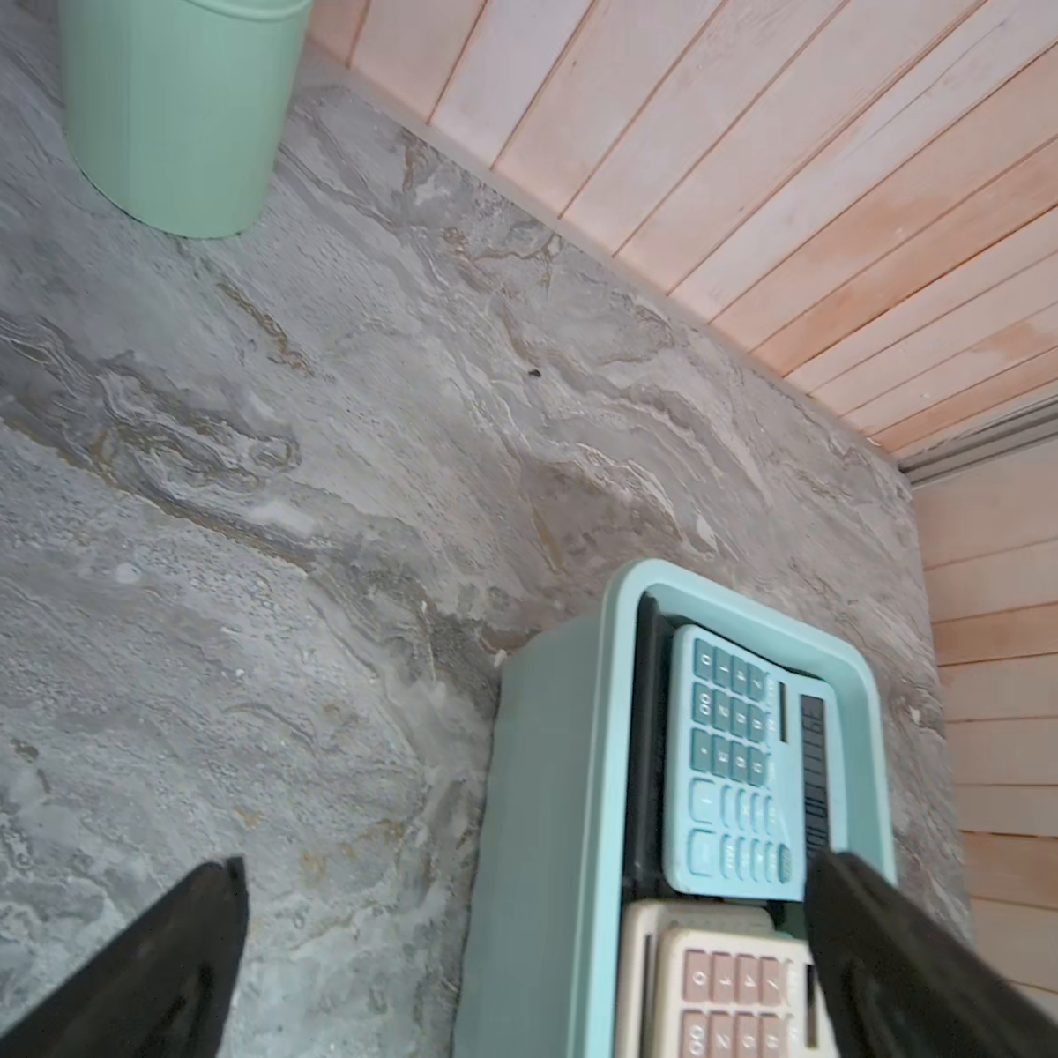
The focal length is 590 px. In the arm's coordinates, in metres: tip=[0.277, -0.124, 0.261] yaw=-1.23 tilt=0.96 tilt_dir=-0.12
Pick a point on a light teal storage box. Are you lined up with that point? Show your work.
Light teal storage box: at (179, 71)
Going straight down, the gripper lands at: (253, 812)
Offset right in the picture ≈ -0.090 m
Offset up in the picture ≈ 0.289 m
Picture right, in the arm's axes = (cos(yaw), sin(yaw)) = (cos(-1.23), sin(-1.23)) = (0.334, -0.942)
Picture up, in the arm's axes = (-sin(yaw), cos(yaw)) = (0.942, 0.334)
Move = offset right × picture right + offset up × picture up = -0.090 × (0.334, -0.942) + 0.289 × (0.942, 0.334) = (0.242, 0.181) m
Goal = tip + move = (0.277, -0.124) + (0.242, 0.181) = (0.519, 0.057) m
Distance to move = √(0.242² + 0.181²) = 0.302 m
Lined up (within 0.02 m)? 0.302 ≥ 0.02, so no
